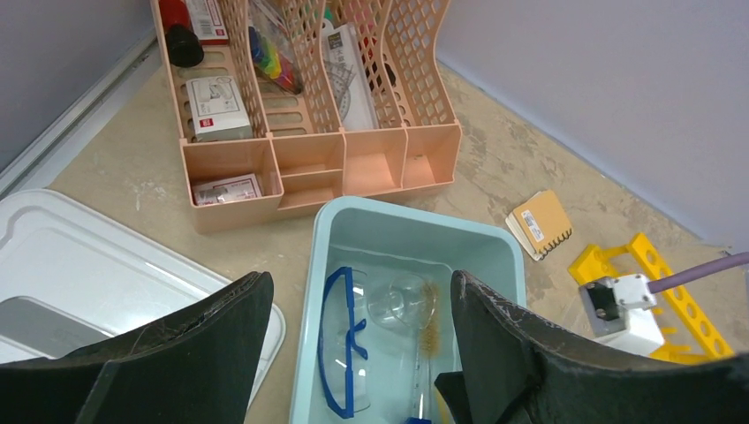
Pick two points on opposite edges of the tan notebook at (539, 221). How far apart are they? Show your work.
Physical size: about 8.3 cm
Endpoints: (525, 202), (557, 245)
Size in the image = sqrt((557 - 525)^2 + (245 - 202)^2) = 54 px
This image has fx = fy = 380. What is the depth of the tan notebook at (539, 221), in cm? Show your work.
Depth = focal length * physical size / size in the image = 380 * 8.3 / 54 = 58.4 cm
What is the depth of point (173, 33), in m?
0.435
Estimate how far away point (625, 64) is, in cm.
55.5
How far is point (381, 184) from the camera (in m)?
0.492
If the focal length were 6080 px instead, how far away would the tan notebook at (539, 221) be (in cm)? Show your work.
Depth = focal length * physical size / size in the image = 6080 * 8.3 / 54 = 934.5 cm
